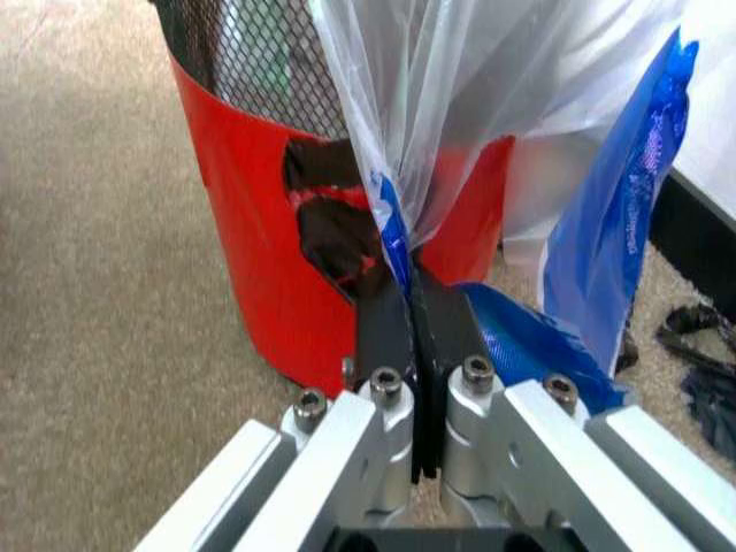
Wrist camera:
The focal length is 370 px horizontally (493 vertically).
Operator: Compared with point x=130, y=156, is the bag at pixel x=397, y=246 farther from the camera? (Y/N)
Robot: N.
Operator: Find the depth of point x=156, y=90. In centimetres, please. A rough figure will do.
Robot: 45 centimetres.
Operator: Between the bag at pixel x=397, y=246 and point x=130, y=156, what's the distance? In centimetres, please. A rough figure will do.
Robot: 36 centimetres.
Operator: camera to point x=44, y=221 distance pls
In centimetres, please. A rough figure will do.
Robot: 32 centimetres.
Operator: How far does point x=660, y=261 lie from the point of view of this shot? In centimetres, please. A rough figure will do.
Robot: 34 centimetres.
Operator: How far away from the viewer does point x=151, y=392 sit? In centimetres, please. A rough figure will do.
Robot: 24 centimetres.
